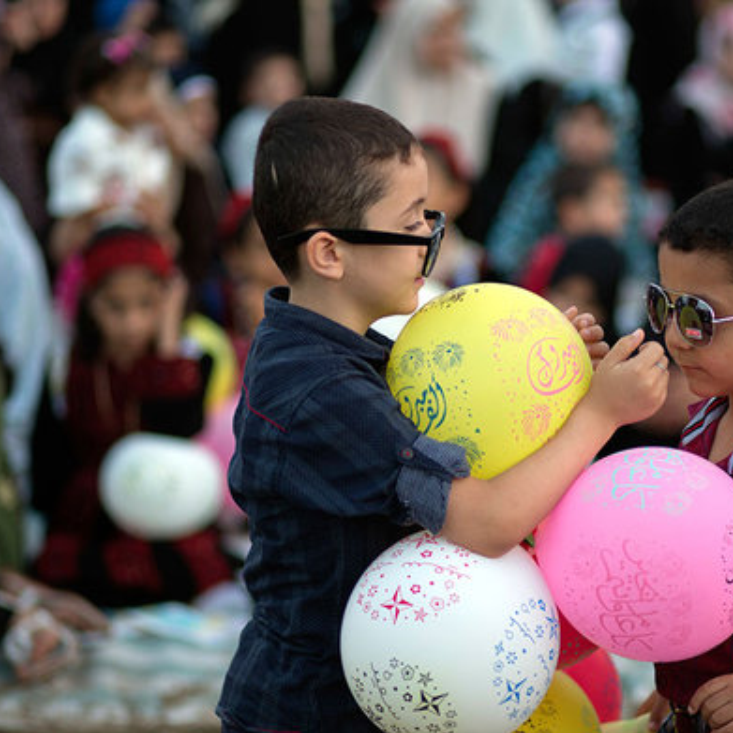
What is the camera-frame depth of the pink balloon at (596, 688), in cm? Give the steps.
Opposite edges: (578, 661), (620, 718)
Physical size parallel to the image plane ≈ 14.0 cm
Size in pixels = √((620 − 578)² + (718 − 661)²) = 71 px
Focal length ≈ 1280 px
Depth = focal length × physical size ÷ size in pixels = 1280 × 14.0 ÷ 71 = 252.4 cm
